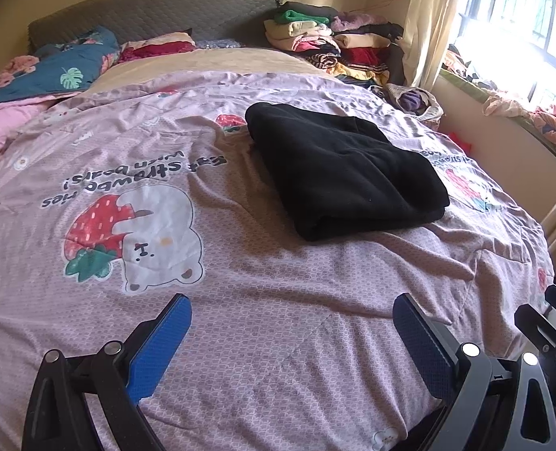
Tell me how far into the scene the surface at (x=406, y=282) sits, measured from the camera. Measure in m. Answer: 0.210 m
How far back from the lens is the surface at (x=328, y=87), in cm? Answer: 67.1 cm
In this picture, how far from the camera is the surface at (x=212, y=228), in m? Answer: 0.228 m
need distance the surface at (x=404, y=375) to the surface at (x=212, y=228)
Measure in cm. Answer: 21.4 cm
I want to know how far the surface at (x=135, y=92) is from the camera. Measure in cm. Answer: 46.4 cm
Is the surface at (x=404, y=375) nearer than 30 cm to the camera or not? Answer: Yep
